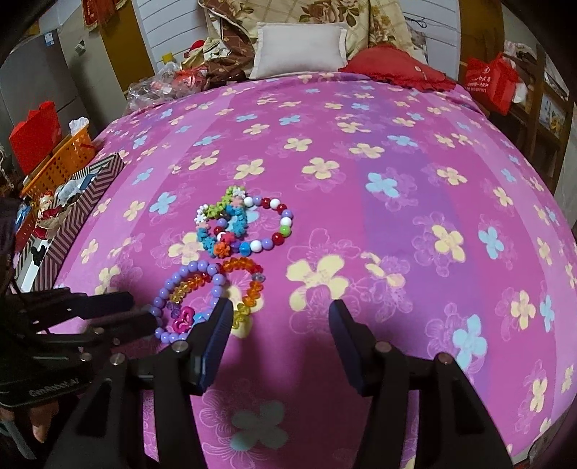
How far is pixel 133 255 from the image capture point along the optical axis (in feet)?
0.66

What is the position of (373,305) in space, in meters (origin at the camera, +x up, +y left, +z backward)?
(-0.040, -0.065, -0.137)

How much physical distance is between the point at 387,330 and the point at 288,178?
17.6 cm

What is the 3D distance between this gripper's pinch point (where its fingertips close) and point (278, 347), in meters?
0.03

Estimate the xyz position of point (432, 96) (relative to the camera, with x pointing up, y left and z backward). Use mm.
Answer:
(415, -423, -387)

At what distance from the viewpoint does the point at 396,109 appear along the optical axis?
1.072ft

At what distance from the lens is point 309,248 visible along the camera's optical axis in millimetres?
173

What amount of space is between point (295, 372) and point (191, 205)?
7.75 inches

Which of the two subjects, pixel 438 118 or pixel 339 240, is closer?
pixel 339 240

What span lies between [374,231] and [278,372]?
0.430 ft

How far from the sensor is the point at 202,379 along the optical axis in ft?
0.21

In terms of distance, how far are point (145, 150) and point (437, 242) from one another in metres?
0.52

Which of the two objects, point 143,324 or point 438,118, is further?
point 438,118

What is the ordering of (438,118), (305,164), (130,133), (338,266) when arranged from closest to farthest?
(338,266) < (305,164) < (438,118) < (130,133)

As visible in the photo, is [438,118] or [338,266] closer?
[338,266]

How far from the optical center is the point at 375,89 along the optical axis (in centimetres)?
41.3

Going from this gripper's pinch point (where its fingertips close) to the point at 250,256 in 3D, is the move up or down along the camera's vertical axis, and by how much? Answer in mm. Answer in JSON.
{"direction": "up", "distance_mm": 29}

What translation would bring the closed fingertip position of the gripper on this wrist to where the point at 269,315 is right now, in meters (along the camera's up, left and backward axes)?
(-0.010, 0.007, -0.016)

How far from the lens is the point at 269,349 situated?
0.13 metres

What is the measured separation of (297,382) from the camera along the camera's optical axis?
117 millimetres

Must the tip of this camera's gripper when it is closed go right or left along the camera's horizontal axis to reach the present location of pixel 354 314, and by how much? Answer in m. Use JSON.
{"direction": "right", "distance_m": 0.049}

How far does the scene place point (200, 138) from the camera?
340 millimetres

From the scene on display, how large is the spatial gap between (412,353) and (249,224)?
0.17m

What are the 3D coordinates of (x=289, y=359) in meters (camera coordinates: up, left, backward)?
(-0.071, -0.007, -0.126)

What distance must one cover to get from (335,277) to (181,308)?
4.72 inches

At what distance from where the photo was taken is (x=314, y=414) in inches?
4.03

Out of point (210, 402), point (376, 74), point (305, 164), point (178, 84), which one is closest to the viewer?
point (210, 402)
